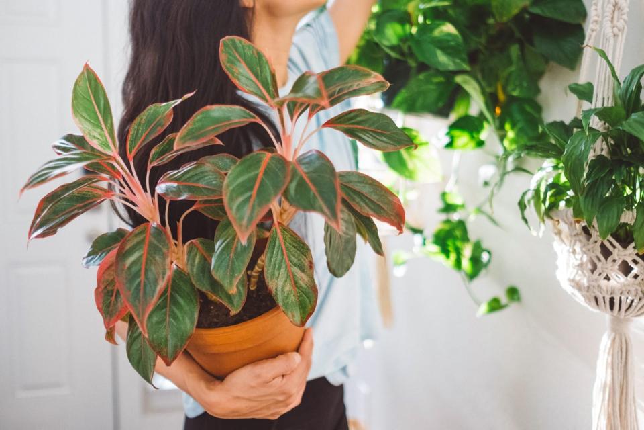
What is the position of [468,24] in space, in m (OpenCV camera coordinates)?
(0.30, -0.39, 1.15)

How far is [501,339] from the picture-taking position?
138cm

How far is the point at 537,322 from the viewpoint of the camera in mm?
1226

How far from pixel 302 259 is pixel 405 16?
0.79 m

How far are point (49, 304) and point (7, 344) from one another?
0.72 feet

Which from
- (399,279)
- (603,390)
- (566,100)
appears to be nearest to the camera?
(603,390)

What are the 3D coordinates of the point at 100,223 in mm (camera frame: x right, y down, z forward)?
(-908, 34, 2281)

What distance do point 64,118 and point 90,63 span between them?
247 millimetres

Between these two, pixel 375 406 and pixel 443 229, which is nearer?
pixel 443 229

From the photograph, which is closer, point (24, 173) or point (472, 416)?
point (472, 416)

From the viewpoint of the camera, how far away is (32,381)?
225cm

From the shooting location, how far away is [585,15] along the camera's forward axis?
1012 mm

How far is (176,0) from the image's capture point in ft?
2.93

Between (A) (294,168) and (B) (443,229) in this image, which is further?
(B) (443,229)

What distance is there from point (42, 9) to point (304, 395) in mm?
1873

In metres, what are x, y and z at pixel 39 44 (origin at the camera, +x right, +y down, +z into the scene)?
(-1.08, -0.65, 2.12)

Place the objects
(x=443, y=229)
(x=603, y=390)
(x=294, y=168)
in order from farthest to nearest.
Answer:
(x=443, y=229) → (x=603, y=390) → (x=294, y=168)

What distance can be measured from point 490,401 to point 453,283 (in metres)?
0.34

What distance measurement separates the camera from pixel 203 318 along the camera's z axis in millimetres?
677

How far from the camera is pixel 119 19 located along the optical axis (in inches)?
85.8

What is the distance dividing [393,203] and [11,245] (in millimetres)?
2067

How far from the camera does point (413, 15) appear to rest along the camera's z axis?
3.94ft

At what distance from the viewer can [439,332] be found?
171cm
